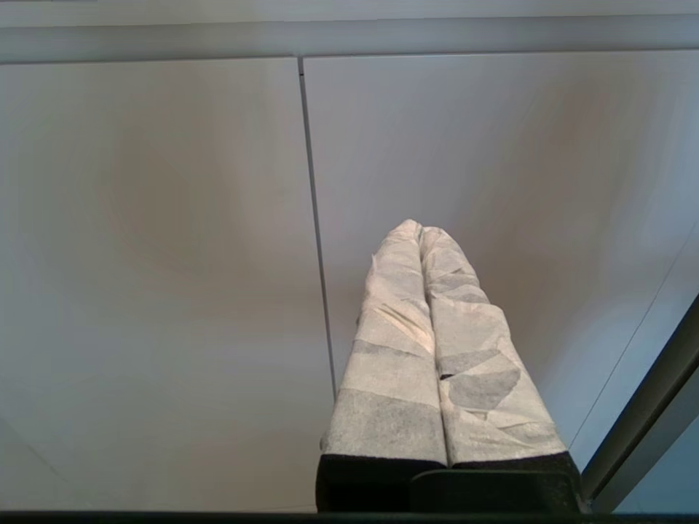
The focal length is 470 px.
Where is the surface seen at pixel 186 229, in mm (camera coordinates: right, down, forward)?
(-170, -34, 514)

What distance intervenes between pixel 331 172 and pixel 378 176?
48mm

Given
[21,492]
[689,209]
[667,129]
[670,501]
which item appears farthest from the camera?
[670,501]

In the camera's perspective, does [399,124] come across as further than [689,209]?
No

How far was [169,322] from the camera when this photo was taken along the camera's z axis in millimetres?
610

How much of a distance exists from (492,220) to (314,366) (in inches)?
13.18

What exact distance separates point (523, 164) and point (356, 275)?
0.745 ft

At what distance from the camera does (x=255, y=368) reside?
69.2 centimetres

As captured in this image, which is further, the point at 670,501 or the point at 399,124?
the point at 670,501

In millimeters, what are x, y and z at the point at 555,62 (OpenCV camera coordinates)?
(184, -178, 419)

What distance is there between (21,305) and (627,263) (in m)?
0.737

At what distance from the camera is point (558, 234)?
0.558 meters

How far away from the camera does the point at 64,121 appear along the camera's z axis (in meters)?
0.426

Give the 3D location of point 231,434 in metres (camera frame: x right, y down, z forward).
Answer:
(-0.198, 0.290, 0.816)

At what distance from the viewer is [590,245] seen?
0.573 m

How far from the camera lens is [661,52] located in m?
0.419

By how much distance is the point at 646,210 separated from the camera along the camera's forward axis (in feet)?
1.776

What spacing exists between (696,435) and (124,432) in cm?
94.1

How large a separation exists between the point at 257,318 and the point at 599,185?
43.5 centimetres

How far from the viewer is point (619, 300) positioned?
65.1 centimetres

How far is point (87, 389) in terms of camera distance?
0.694 m

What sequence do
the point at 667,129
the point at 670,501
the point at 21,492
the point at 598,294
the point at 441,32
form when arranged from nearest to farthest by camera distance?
the point at 441,32, the point at 667,129, the point at 598,294, the point at 21,492, the point at 670,501

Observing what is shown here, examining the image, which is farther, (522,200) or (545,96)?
(522,200)
